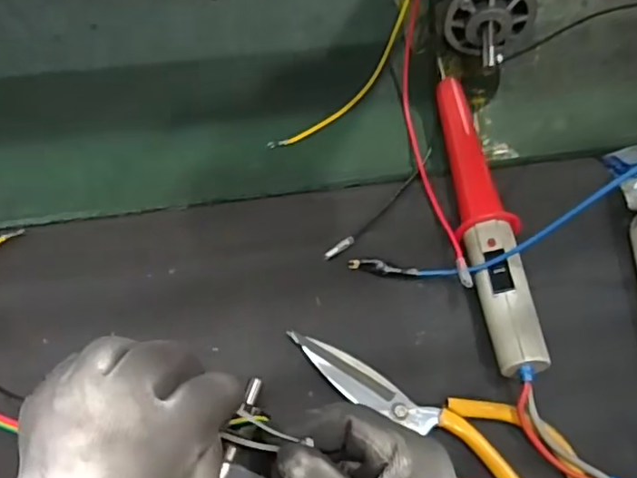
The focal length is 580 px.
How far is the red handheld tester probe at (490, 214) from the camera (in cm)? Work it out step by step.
Edge pixels: (442, 76), (535, 371)
True span ≈ 22.5 cm
Apparent span = sqrt((535 - 442)^2 + (371 - 76)^2) = 309 px
Distance = focal length * true span / apparent span = 580 * 22.5 / 309 = 42.2 cm
